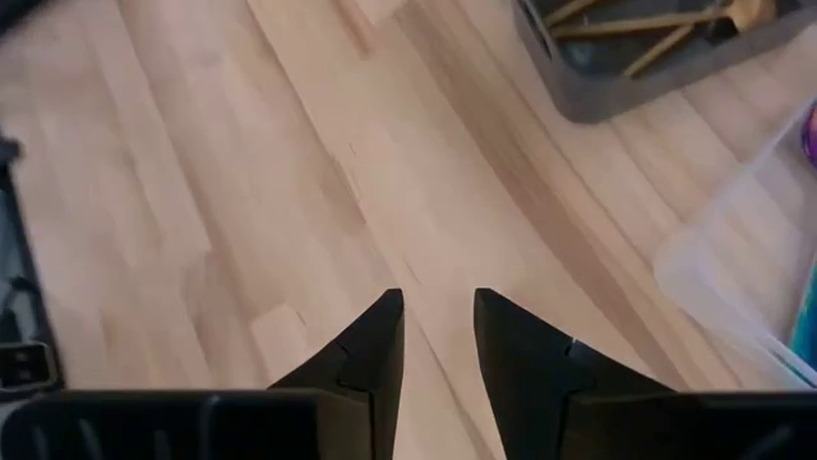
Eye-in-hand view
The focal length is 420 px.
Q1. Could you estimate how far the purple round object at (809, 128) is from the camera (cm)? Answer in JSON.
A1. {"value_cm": 26}

